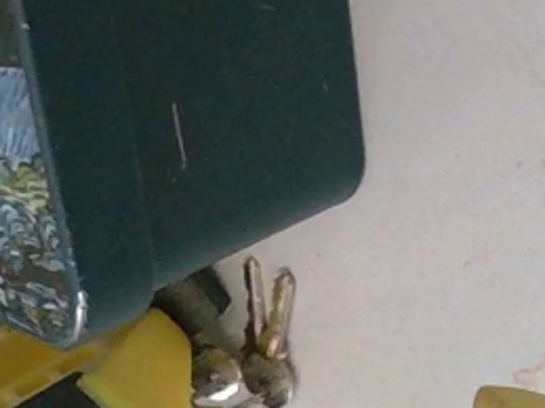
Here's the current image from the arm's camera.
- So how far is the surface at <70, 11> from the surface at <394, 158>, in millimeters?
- 78mm.
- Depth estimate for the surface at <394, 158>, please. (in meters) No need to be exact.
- 0.17m.
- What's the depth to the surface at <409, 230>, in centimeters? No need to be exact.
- 18cm.
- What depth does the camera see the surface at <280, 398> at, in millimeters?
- 220mm.
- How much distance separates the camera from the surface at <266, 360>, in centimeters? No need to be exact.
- 22cm.
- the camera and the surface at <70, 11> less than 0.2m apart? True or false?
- True.
